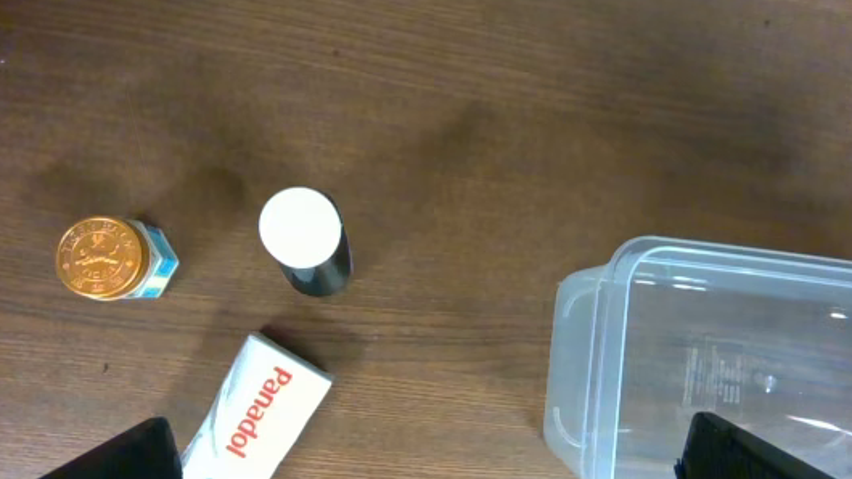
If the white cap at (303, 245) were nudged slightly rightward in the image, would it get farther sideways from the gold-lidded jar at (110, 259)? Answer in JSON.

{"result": "yes"}

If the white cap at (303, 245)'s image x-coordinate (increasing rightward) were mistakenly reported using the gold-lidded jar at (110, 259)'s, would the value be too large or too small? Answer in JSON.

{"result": "too small"}

